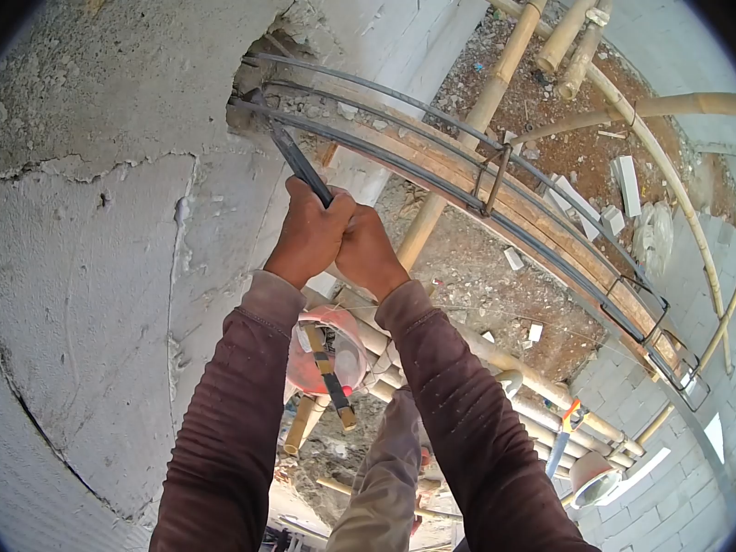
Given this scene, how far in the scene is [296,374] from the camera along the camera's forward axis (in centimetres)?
72.4

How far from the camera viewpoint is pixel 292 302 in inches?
10.33

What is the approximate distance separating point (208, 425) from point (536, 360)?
3494mm

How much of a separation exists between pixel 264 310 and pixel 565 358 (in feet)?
11.863

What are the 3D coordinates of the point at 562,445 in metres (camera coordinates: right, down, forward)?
(0.837, 0.693, 0.824)

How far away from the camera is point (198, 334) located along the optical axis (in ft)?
1.167

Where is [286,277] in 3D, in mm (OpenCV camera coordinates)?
(-76, 1, 257)

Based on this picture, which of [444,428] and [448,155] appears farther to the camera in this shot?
[448,155]

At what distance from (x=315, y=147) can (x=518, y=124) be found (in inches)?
98.99

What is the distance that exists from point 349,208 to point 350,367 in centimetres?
46.4

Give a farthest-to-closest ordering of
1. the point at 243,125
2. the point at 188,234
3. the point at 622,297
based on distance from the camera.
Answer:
1. the point at 622,297
2. the point at 243,125
3. the point at 188,234

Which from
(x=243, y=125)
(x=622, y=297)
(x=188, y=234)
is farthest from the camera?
(x=622, y=297)

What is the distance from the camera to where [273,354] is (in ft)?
0.808

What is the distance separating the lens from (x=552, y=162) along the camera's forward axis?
84.79 inches

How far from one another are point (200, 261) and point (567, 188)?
7.717 feet

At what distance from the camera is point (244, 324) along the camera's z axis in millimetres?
237

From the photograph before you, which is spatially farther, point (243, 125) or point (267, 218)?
point (267, 218)

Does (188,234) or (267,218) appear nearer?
(188,234)

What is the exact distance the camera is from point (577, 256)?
33.5cm

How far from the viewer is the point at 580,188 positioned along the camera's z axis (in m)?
2.105

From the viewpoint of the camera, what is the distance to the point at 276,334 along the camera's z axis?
0.814ft

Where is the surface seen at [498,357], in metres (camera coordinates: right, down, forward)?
(0.402, 0.245, 0.779)

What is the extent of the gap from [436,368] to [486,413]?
7.0cm
